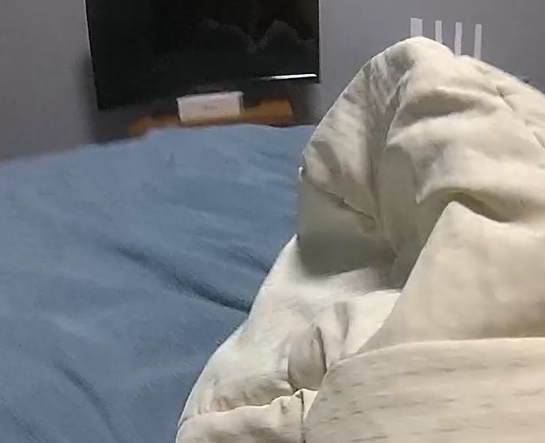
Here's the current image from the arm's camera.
**Depth of the point at (159, 395) from the viewer?**
It's roughly 28.6 cm from the lens.

**Depth to the point at (231, 180), please.**
Approximately 60.4 cm.

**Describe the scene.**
A rumpled cream-coloured padded cloth is bunched up on the right, over a blue covering that looks like bedding. Behind it, a screen hangs in front of a grey wall, with a small white box-like item on a brown surface below.

**Distance, the point at (231, 180) to the point at (105, 389)?**
roughly 35.4 cm

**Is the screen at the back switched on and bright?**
No, the screen at the back is dark.

**I need to know: is the point at (272, 154) nearer the camera than the dark screen at (205, 28) is? (yes/no)**
Yes

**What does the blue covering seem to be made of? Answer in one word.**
Fabric

